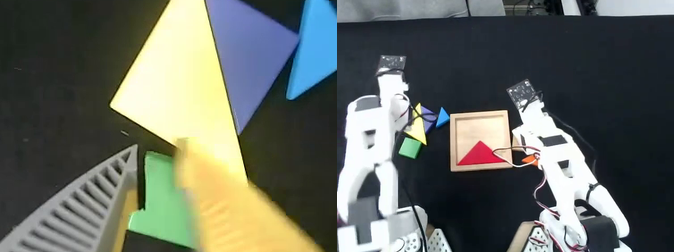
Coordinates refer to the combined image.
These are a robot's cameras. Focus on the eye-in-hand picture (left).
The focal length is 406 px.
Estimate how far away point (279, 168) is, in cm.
17.8
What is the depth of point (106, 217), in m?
0.10
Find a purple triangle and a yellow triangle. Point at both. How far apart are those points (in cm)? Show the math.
Purple triangle: at (247, 51), depth ~ 16.6 cm
Yellow triangle: at (176, 84), depth ~ 17.3 cm
Offset across the image ~ 3.2 cm
Depth offset = 17.3 - 16.6 = 0.7 cm
Straight-line distance = sqrt(offset across the image**2 + depth offset**2) = sqrt(3.2**2 + 0.7**2) = 3.3 cm
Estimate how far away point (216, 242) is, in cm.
9.0
